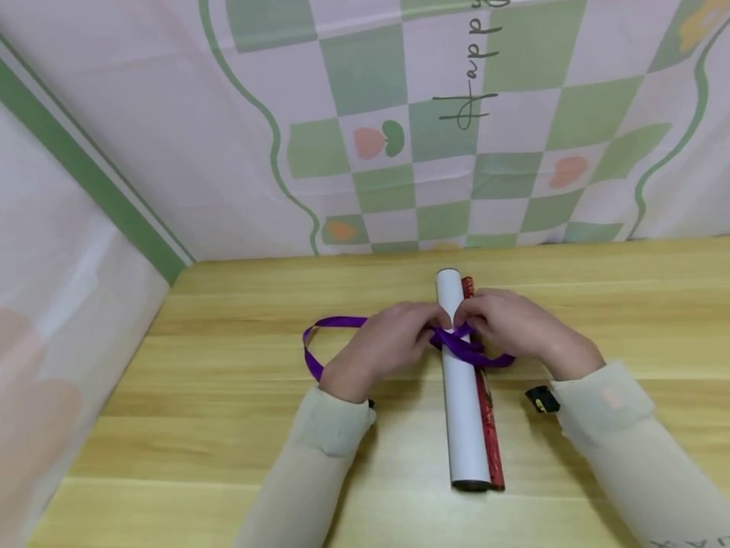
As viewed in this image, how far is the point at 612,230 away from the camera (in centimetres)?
59.2

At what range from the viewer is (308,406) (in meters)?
0.358

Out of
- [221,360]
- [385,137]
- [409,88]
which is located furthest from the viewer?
[221,360]

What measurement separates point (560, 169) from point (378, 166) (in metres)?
0.247

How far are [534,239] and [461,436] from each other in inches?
15.60

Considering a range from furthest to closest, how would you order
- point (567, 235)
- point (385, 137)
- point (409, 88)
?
point (567, 235) → point (385, 137) → point (409, 88)

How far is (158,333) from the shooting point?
1.971ft

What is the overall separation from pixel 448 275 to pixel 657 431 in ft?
1.061

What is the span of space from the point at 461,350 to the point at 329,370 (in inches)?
7.16

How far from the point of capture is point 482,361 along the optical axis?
0.466 meters

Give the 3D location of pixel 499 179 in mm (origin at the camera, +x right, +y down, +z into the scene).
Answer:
(190, -148, 509)

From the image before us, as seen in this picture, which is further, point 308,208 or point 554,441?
point 308,208

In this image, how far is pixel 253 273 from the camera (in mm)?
698

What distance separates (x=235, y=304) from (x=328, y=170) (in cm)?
31.3

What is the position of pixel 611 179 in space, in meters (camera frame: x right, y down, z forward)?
(0.356, -0.151, 0.516)

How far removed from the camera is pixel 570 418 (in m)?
0.340

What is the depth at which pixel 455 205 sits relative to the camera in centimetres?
56.0

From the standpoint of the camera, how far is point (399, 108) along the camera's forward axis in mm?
428

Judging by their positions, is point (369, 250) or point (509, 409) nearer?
point (509, 409)

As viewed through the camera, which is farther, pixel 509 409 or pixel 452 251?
pixel 452 251

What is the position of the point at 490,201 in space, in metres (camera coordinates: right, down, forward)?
(0.191, -0.122, 0.549)

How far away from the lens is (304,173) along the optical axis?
506 mm

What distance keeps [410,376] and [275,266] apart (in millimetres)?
362
